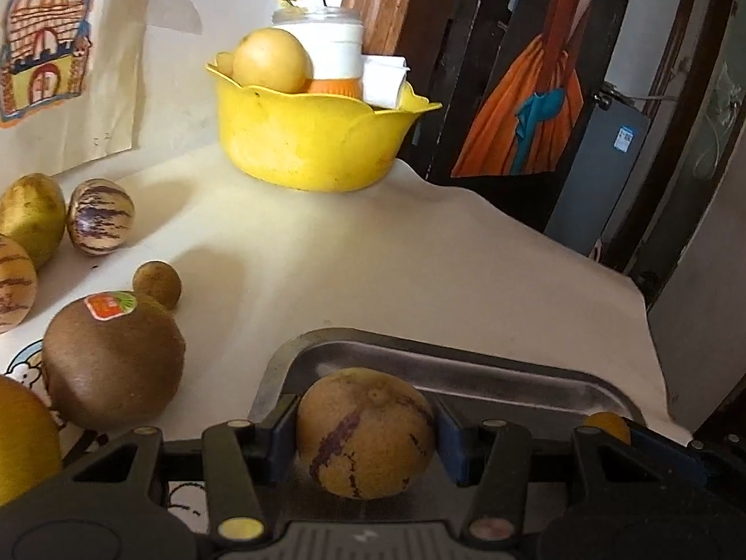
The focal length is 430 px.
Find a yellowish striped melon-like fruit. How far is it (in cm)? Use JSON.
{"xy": [365, 431], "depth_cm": 12.1}
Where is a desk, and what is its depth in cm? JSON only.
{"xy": [304, 259], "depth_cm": 28.7}
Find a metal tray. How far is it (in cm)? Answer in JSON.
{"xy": [453, 363], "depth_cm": 21.8}
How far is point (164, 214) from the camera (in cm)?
29.0
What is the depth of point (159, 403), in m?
0.151
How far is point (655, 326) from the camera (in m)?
1.289
